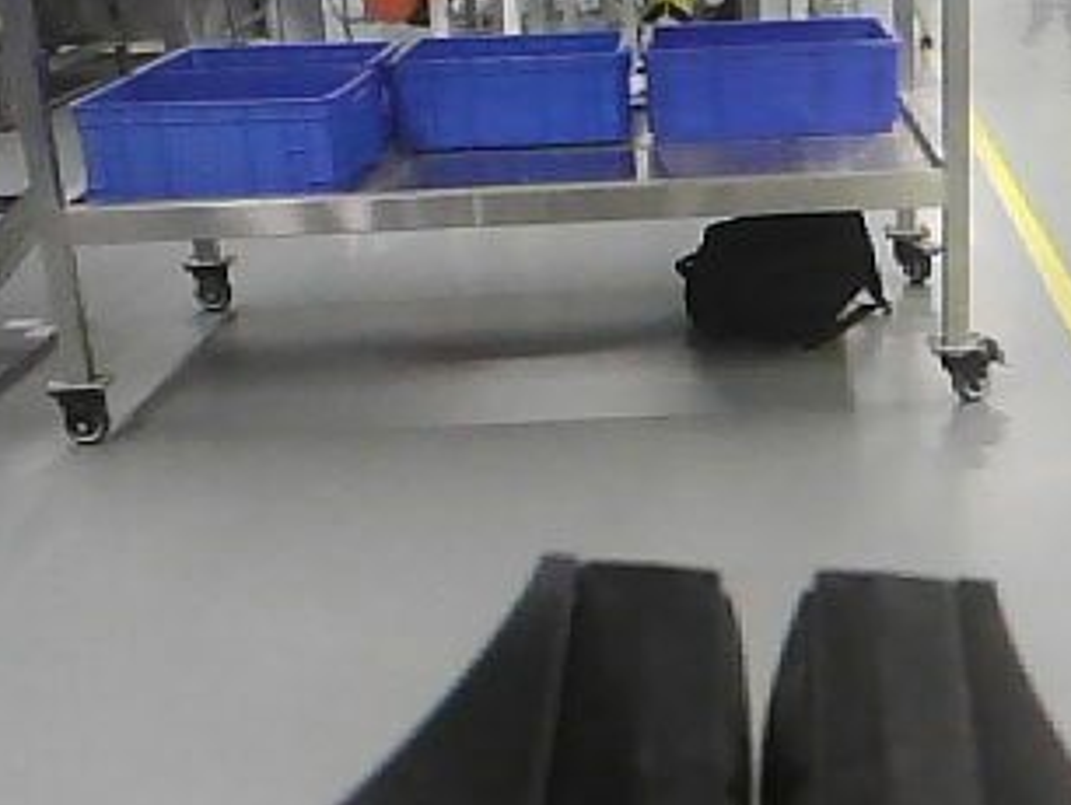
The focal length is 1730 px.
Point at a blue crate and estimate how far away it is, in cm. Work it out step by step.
Position in the image: (218, 120)
Opposite edges: (82, 129), (387, 115)
Apparent size = √((387 - 82)² + (129 - 115)²) = 305 px
Physical size ≈ 46.7 cm
Distance from the camera = focal length · physical size / apparent size = 1730 · 46.7 / 305 = 264.9 cm
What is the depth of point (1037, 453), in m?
2.492
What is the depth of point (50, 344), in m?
3.137
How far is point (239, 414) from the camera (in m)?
2.760
